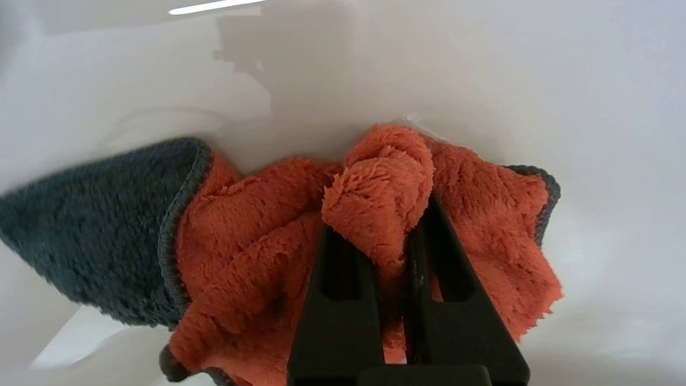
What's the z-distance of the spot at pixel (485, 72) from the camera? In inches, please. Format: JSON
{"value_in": 5}
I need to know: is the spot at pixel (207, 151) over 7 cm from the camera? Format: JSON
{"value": true}
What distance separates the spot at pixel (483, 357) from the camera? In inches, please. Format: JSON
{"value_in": 3}
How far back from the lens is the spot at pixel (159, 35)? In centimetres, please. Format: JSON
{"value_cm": 11}
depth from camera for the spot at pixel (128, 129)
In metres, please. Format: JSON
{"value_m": 0.12}
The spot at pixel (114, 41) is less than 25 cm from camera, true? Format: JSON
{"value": true}
